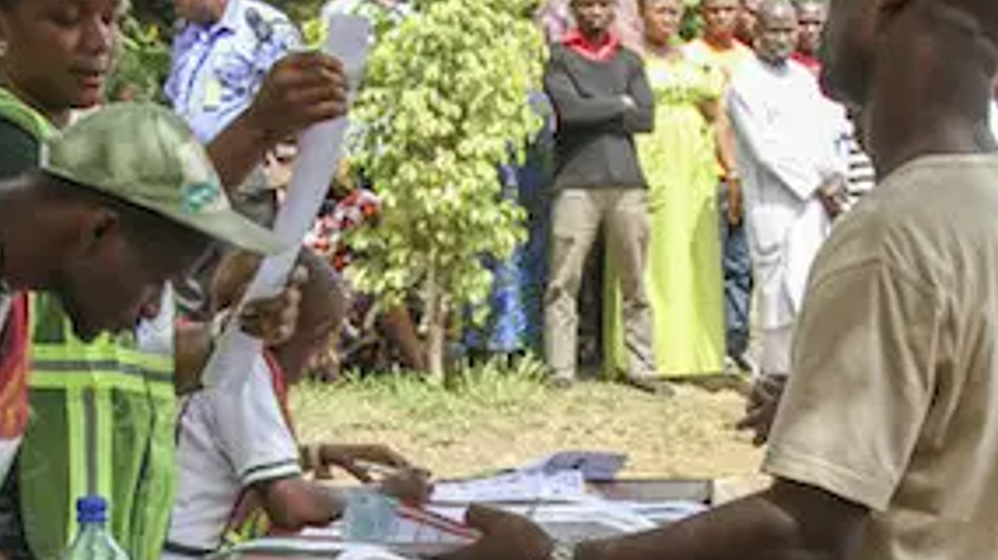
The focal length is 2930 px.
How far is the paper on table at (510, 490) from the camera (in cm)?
643.8
